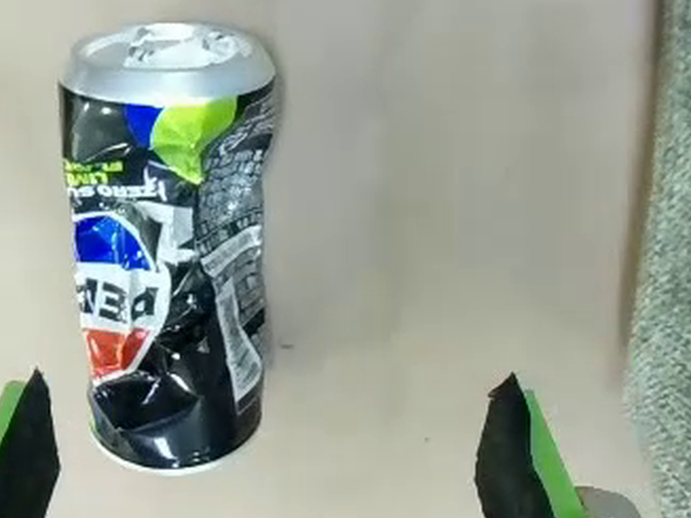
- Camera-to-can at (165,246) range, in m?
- The depth is 0.176m.
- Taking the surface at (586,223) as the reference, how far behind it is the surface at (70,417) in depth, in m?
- 0.063m, approximately.
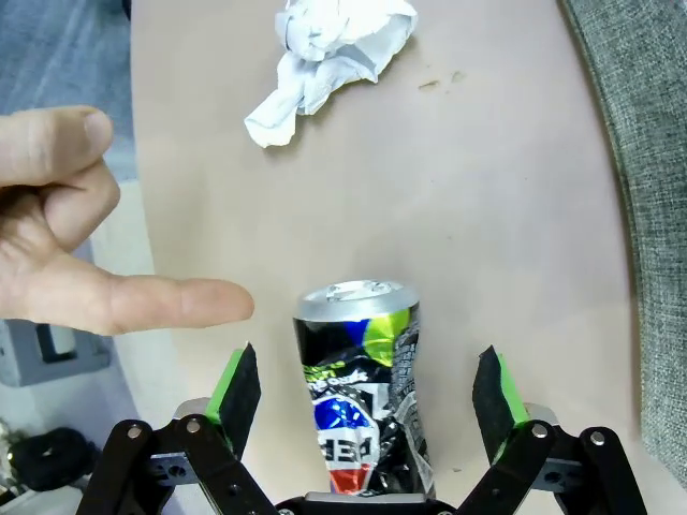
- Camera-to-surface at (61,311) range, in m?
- The depth is 0.107m.
